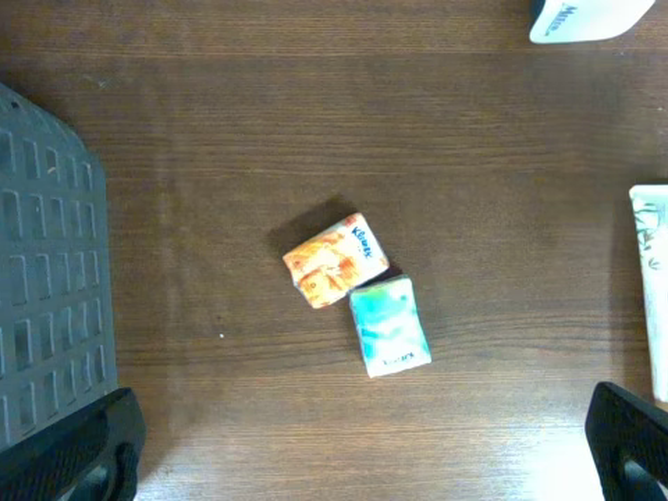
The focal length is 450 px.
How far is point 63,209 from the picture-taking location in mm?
334

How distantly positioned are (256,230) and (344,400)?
168 millimetres

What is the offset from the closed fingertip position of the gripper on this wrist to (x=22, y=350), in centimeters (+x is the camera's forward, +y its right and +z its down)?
(18.0, -18.7, 2.4)

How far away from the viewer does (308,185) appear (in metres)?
0.398

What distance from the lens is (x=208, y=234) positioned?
403 millimetres

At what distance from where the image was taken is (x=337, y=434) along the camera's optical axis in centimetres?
40.1

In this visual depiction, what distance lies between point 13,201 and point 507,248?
0.360 m

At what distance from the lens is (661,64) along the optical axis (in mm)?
382

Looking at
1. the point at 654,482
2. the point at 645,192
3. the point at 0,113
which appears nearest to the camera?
the point at 654,482

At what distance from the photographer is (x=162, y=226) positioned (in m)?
0.404

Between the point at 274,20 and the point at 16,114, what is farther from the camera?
the point at 274,20

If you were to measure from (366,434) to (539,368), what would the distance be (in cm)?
16.6

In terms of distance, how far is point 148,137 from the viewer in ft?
1.322

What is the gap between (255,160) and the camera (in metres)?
0.400

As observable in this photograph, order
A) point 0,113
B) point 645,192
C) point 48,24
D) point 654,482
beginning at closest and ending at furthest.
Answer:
point 654,482
point 0,113
point 645,192
point 48,24

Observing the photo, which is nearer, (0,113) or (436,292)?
(0,113)

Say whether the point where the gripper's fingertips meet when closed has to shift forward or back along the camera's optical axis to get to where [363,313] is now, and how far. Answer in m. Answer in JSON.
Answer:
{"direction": "forward", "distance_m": 0.275}

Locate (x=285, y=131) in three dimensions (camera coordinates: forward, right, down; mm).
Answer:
(398, -41, -104)

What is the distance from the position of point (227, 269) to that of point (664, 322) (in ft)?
1.246

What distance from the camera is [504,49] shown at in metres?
0.388

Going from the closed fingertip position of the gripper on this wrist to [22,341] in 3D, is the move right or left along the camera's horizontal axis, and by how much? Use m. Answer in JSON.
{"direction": "left", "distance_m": 0.187}

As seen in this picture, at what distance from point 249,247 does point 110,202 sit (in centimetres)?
12.6

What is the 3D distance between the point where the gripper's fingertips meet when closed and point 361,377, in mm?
315

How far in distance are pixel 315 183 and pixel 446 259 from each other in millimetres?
133

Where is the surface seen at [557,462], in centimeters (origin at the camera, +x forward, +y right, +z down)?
(39.3, 20.3, 19.3)

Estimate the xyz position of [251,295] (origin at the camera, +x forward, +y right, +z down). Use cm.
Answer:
(40.2, -7.2, 4.0)

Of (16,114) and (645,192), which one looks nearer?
(16,114)
